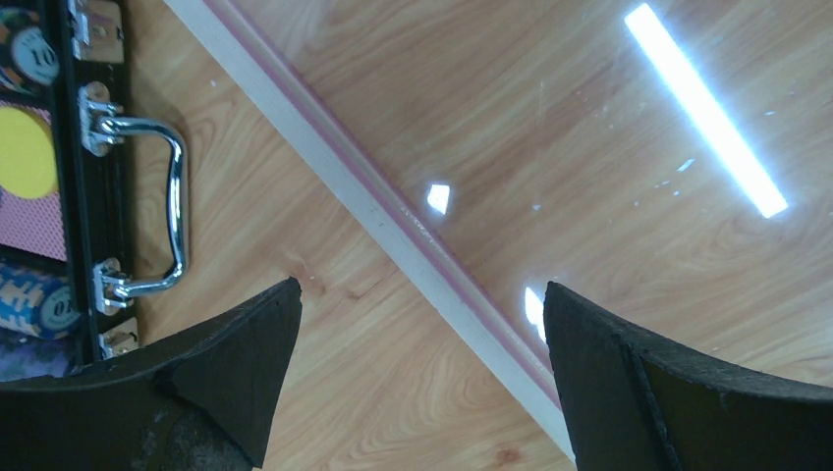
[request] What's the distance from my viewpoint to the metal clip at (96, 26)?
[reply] 200 millimeters
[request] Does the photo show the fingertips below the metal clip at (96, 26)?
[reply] Yes
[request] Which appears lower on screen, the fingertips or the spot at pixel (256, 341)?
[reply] The spot at pixel (256, 341)
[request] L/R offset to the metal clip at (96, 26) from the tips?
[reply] Left: 155 millimeters
